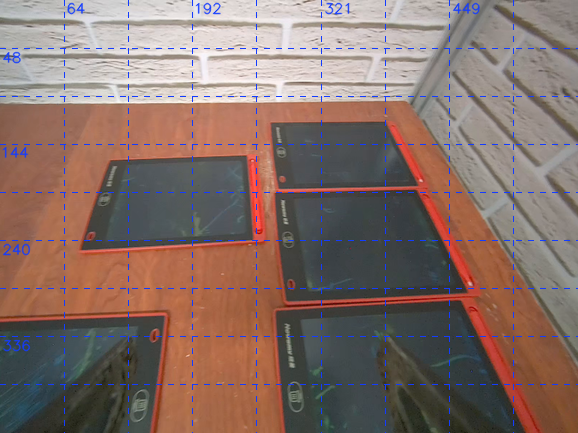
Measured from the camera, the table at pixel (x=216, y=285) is 26 cm away.
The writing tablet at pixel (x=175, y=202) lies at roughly 30 cm from the camera.
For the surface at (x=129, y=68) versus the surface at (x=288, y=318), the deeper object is the surface at (x=129, y=68).
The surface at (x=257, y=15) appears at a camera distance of 36 cm.
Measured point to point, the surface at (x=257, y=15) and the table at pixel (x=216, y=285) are 37 cm apart.
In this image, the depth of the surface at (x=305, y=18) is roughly 38 cm.
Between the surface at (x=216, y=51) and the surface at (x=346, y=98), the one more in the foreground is the surface at (x=216, y=51).
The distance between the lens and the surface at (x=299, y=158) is 38 cm.
